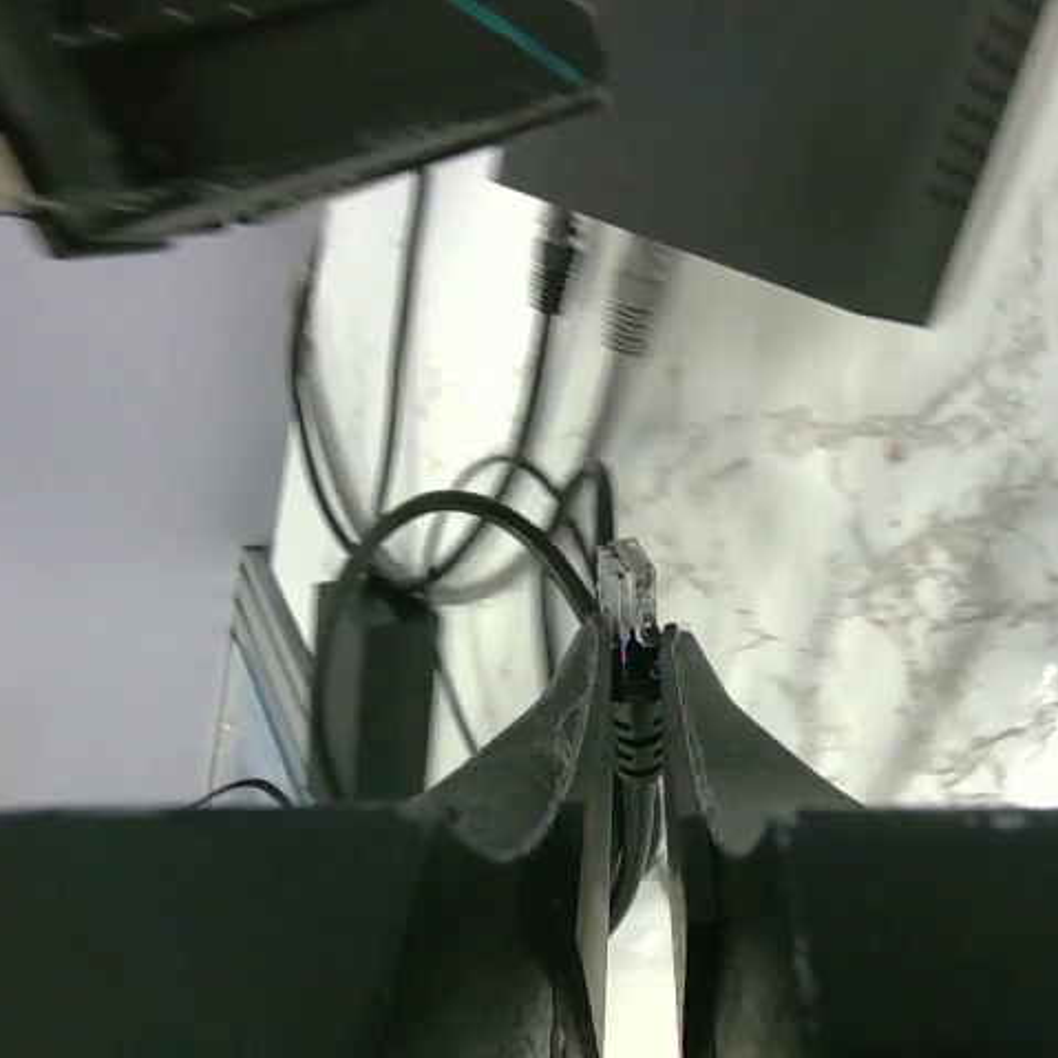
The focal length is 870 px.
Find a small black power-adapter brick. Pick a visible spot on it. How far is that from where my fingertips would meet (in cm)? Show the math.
Where the fingertips would meet: at (638, 651), depth ≈ 14.9 cm
Small black power-adapter brick: at (385, 632), depth ≈ 35.8 cm
Ahead = object depth - fingertip depth = 35.8 - 14.9 = 20.9 cm
Right of the fingertips ≈ -10.8 cm
Down from the fingertips ≈ 2.2 cm
Total distance = √(ahead² + right² + down²) = √(20.9² + (-10.8)² + 2.2²) = 23.6 cm
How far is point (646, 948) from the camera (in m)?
0.267
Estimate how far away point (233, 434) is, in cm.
56.2
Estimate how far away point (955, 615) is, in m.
0.182
